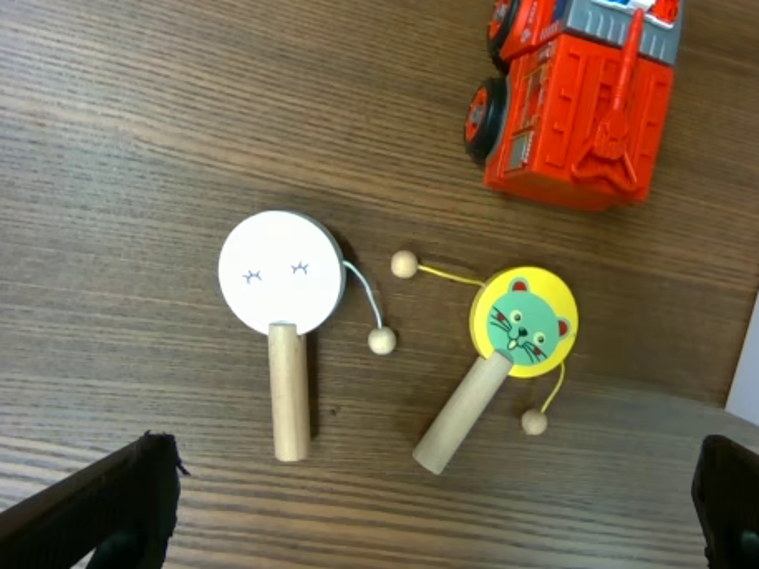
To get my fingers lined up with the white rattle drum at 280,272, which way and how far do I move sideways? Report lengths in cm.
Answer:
Something like 6.2 cm left.
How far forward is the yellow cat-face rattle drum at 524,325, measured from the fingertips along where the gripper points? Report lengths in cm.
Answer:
13.5 cm from the fingertips.
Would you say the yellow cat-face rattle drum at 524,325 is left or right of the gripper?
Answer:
Should be right.
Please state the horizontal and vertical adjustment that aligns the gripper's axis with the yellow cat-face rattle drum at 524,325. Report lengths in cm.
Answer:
It's 3.8 cm right and 5.5 cm down in the gripper's frame.
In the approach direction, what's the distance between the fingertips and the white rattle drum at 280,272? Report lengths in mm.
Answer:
Around 117 mm forward.
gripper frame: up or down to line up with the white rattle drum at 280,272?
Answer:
In the gripper frame, pointing straight at the white rattle drum at 280,272 requires the gripper to move down.
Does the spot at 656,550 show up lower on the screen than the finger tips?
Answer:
Yes.
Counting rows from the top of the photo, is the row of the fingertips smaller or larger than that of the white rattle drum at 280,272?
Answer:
The row number is larger for the fingertips.
